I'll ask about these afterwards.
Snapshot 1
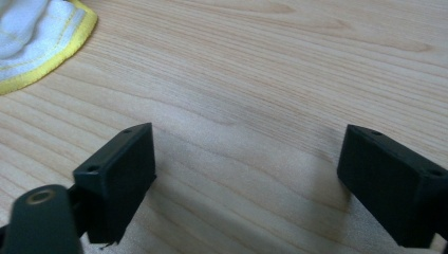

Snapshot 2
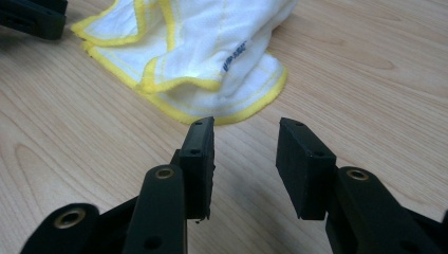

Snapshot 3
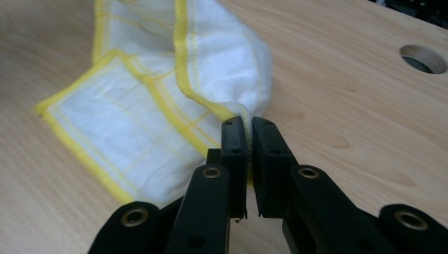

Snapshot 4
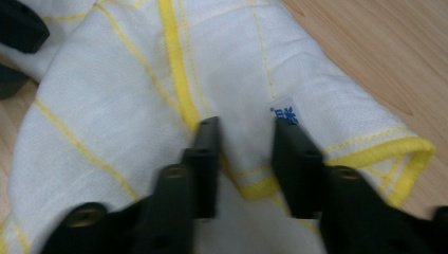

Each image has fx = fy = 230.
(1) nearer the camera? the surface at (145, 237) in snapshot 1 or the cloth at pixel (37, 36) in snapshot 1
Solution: The surface at (145, 237) in snapshot 1.
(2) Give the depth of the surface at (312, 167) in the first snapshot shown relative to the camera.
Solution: Approximately 0.102 metres.
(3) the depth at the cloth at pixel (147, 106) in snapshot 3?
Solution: Approximately 0.175 metres.
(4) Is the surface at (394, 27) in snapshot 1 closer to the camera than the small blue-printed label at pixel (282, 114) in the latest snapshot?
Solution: No.
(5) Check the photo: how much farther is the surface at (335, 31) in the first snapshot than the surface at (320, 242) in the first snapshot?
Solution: Approximately 0.053 metres.
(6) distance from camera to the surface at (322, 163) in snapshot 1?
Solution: Approximately 0.102 metres.
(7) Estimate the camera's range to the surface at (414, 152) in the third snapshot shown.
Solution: Approximately 0.181 metres.
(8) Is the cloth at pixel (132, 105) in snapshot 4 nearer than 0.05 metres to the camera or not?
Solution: No.
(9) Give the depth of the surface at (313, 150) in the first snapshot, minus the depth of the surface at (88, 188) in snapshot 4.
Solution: 0.037 metres.
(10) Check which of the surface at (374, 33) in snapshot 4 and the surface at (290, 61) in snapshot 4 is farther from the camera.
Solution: The surface at (374, 33) in snapshot 4.
